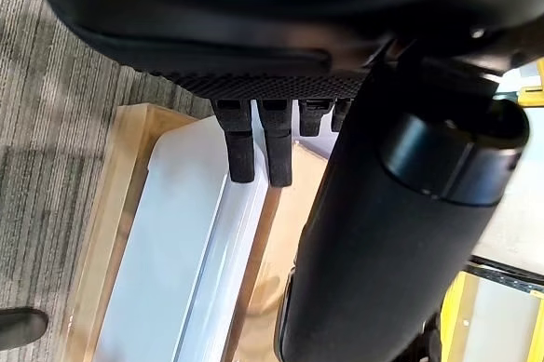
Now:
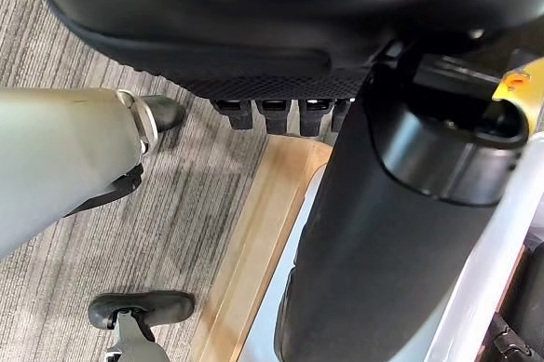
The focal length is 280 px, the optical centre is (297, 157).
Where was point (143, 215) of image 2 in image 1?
out of view
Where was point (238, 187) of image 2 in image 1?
[83, 173]
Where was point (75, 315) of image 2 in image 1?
out of view
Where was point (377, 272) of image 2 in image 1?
on the gripper
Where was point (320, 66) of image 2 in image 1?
on the gripper
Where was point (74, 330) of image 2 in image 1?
out of view
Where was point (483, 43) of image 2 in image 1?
on the gripper
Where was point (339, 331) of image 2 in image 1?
on the gripper
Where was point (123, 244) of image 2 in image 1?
out of view
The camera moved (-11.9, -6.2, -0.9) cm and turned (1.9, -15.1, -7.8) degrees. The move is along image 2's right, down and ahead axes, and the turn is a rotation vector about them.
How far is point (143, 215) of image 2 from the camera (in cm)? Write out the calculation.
Match in image 1: out of view, so can't triangulate
Depth ≈ 53.9 cm
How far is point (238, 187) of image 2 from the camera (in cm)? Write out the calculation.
Match in image 1: (83, 173)
Lens distortion: small
Corrected for the turn = (83, 173) rotated by (-1.9, 15.1, 7.8) degrees = (181, 159)
Shift in x = 181 - 238 = -57 px
Pixels from centre = 181 - 297 = -116 px
Depth = (focal length · move right - pixels from centre · move ahead) / shift = (280 · (-11.9) - (-116) · (-0.9)) / (-57) = (-3332 - 104.4) / (-57) = -3436.4 / (-57) = 60.3 cm
